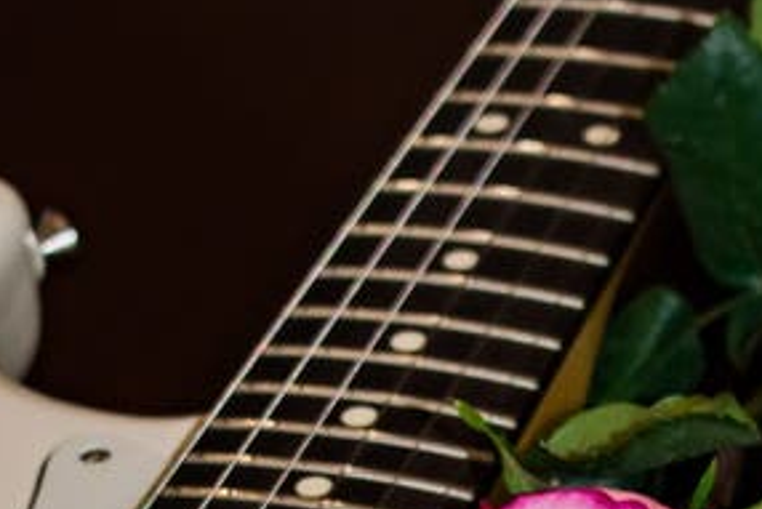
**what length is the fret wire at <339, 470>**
5.6 cm

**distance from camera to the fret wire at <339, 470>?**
94.4 cm

